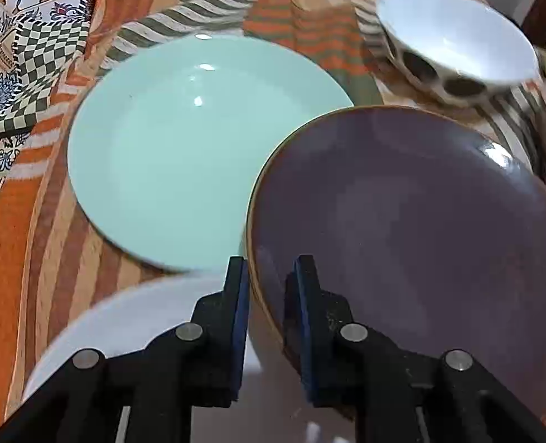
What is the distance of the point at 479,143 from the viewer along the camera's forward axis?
0.185 meters

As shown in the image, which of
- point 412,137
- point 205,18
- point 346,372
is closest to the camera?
point 346,372

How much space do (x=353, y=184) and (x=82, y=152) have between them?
15.5 cm

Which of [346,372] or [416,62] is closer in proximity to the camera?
[346,372]

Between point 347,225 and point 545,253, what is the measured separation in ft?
0.420

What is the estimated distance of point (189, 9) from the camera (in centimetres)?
29.3

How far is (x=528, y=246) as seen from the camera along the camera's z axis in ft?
0.532

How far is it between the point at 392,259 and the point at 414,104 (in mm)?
132

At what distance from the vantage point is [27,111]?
0.273 metres

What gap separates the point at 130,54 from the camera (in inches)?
9.58

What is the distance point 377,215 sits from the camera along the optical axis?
167 mm

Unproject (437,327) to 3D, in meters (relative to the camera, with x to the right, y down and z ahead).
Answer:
(0.076, 0.051, 0.141)

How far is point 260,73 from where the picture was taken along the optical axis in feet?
0.757

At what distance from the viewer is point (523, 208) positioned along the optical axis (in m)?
0.171

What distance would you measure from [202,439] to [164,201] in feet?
0.402

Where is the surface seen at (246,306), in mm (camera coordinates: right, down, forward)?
(-8, 25, 99)

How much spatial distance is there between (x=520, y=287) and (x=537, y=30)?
237.2cm

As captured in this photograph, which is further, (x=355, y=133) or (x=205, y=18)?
(x=205, y=18)

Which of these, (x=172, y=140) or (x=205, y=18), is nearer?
(x=172, y=140)

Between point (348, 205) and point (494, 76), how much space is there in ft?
0.689

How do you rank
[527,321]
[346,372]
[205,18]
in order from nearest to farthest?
[346,372], [527,321], [205,18]

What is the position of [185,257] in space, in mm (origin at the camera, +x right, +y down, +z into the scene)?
(-41, 17, 158)

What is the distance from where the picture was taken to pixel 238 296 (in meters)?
0.098
